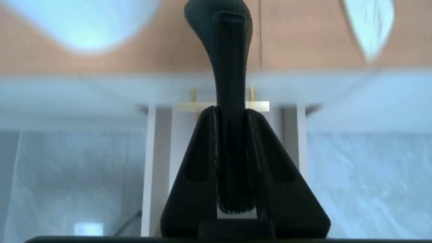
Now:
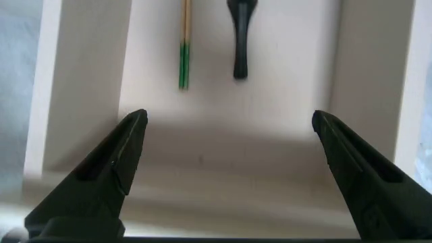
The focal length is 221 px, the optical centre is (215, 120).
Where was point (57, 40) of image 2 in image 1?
[150, 187]
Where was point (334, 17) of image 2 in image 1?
[283, 137]
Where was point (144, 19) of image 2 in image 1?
[178, 147]
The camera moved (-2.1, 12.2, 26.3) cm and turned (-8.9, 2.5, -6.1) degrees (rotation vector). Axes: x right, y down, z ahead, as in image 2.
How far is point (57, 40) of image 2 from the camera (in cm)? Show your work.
Same point in image 1: (150, 187)
Lens distortion: small
With the camera's turn undone = (150, 187) rotated by (8.9, -2.5, 6.1) degrees = (137, 144)
Shift in y = 144 - 40 = 104 px
Pixels from centre = 144 - 120 = 24 px
Depth = (focal length × move down - pixels from centre × move ahead) / shift = (221 × 12.2 - 24 × 26.3) / 104 = (2696.2 - 631.2) / 104 = 2065 / 104 = 19.9 cm
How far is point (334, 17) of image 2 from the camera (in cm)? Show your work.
Same point in image 1: (283, 137)
Lens distortion: small
With the camera's turn undone = (283, 137) rotated by (8.9, -2.5, 6.1) degrees = (272, 109)
Shift in y = 109 - 17 = 92 px
Pixels from centre = 109 - 120 = -11 px
Depth = (focal length × move down - pixels from centre × move ahead) / shift = (221 × 12.2 - (-11) × 26.3) / 92 = (2696.2 - (-289.3)) / 92 = 2985.5 / 92 = 32.5 cm
